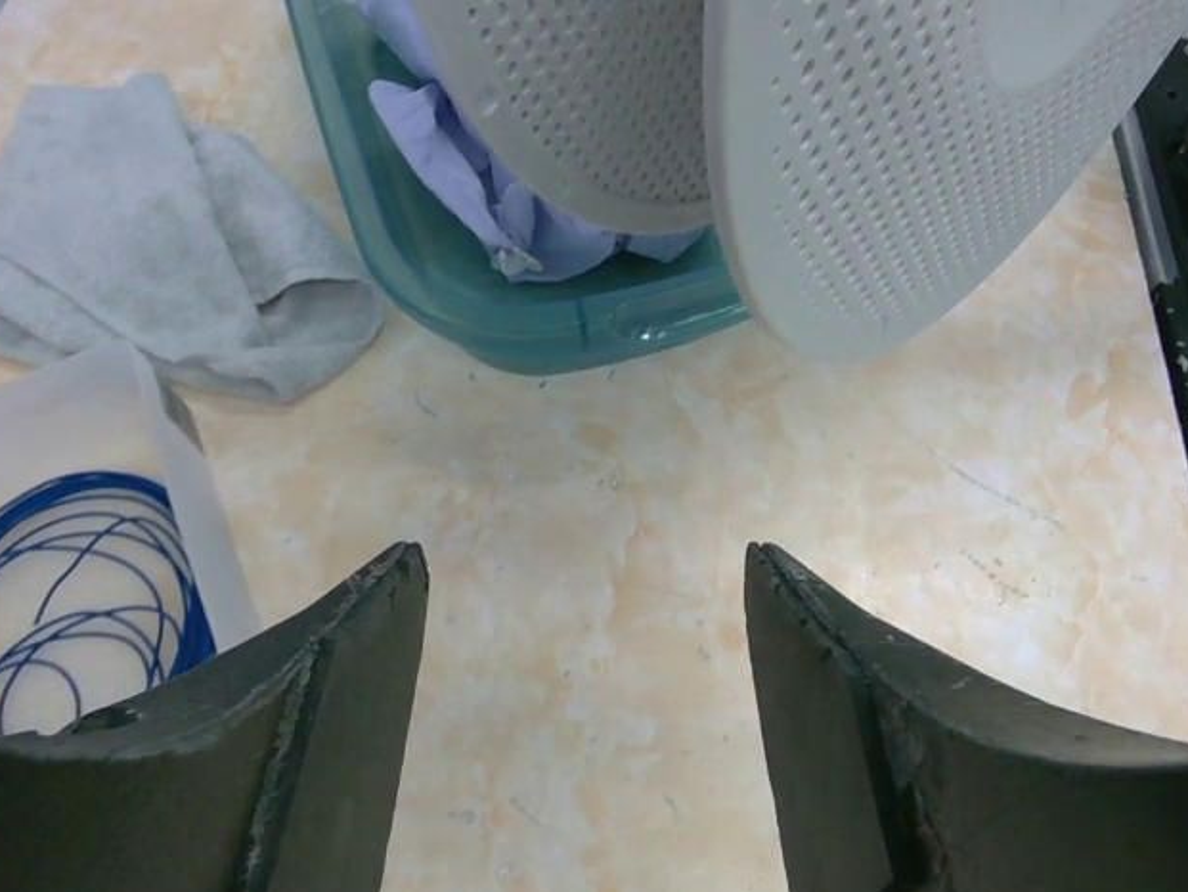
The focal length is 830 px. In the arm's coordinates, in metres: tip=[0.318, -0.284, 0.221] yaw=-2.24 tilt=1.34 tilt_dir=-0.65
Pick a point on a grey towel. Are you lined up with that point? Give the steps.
Grey towel: at (150, 244)
Going straight down, the gripper lands at: (635, 740)
Error right in the picture ≈ -0.225 m
Error up in the picture ≈ 0.223 m
Picture right, in the arm's axes = (cos(yaw), sin(yaw)) = (cos(-2.24), sin(-2.24)) = (-0.620, -0.784)
Picture up, in the arm's axes = (-sin(yaw), cos(yaw)) = (0.784, -0.620)
Move = error right × picture right + error up × picture up = -0.225 × (-0.620, -0.784) + 0.223 × (0.784, -0.620) = (0.314, 0.038) m
Goal = tip + move = (0.318, -0.284) + (0.314, 0.038) = (0.632, -0.246) m
Length of the move = √(0.314² + 0.038²) = 0.316 m
Lined up (within 0.02 m)? 0.316 ≥ 0.02, so no
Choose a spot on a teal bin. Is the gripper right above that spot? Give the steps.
Teal bin: at (595, 320)
Going straight down, the gripper lands at: (635, 740)
Error right in the picture ≈ -0.008 m
Error up in the picture ≈ 0.144 m
Picture right, in the arm's axes = (cos(yaw), sin(yaw)) = (cos(-2.24), sin(-2.24)) = (-0.620, -0.784)
Picture up, in the arm's axes = (-sin(yaw), cos(yaw)) = (0.784, -0.620)
Move = error right × picture right + error up × picture up = -0.008 × (-0.620, -0.784) + 0.144 × (0.784, -0.620) = (0.118, -0.083) m
Goal = tip + move = (0.318, -0.284) + (0.118, -0.083) = (0.436, -0.367) m
Length of the move = √(0.118² + (-0.083)²) = 0.144 m
Lined up (within 0.02 m)? 0.144 ≥ 0.02, so no
